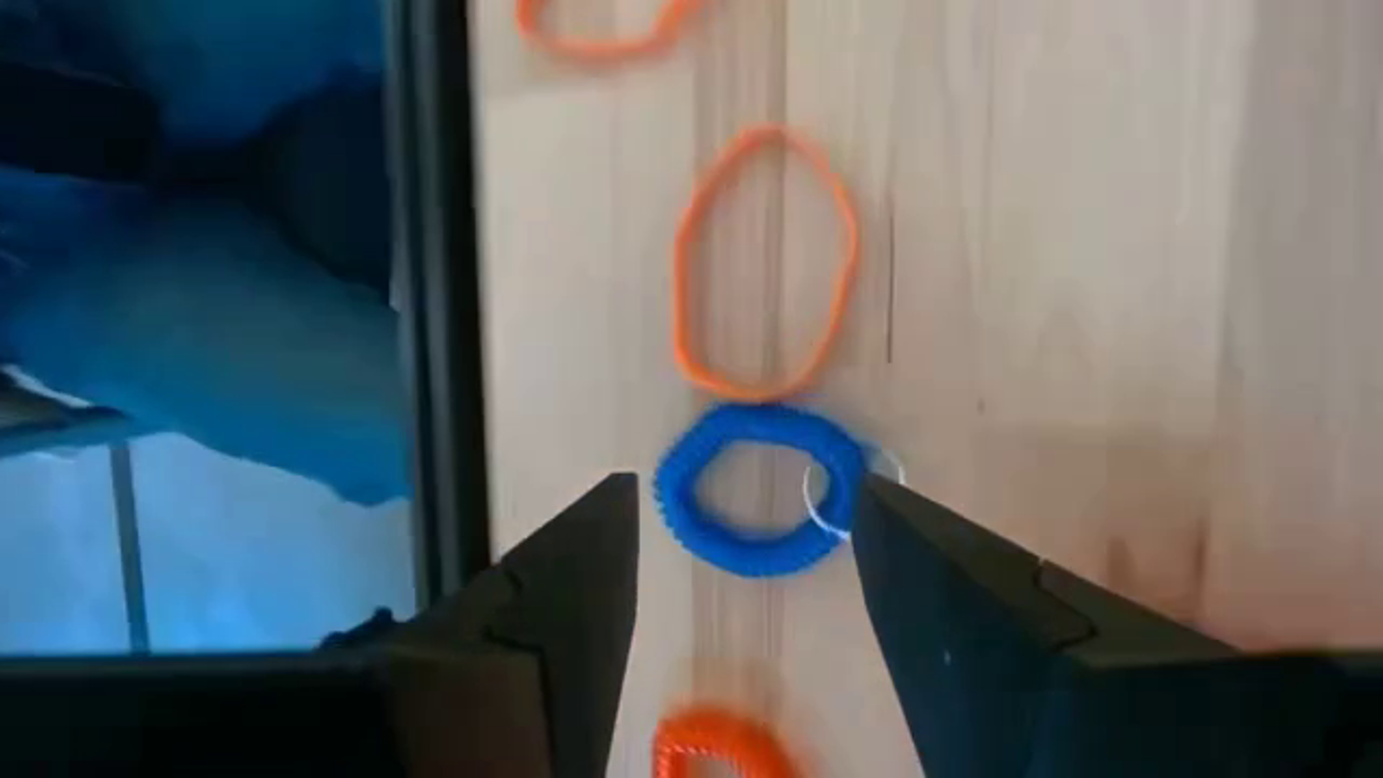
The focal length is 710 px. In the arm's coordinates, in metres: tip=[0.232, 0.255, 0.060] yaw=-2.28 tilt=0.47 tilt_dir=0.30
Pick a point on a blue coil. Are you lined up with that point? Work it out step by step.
Blue coil: pixel (750, 554)
Going straight down, the gripper lands at: (845, 431)
Offset right in the image ≈ -0.023 m
Offset up in the image ≈ -0.033 m
Image right, in the arm's axes = (cos(yaw), sin(yaw)) = (cos(-2.28), sin(-2.28)) = (-0.651, -0.759)
Image up, in the arm's axes = (-sin(yaw), cos(yaw)) = (0.759, -0.651)
Move = offset right · image right + offset up · image up = -0.023 · (-0.651, -0.759) + (-0.033) · (0.759, -0.651) = (-0.010, 0.039) m
Target = tip + move = (0.232, 0.255) + (-0.010, 0.039) = (0.222, 0.294) m
Length of the move = √((-0.010)² + 0.039²) = 0.040 m
Lined up (within 0.02 m)? 0.040 ≥ 0.02, so no
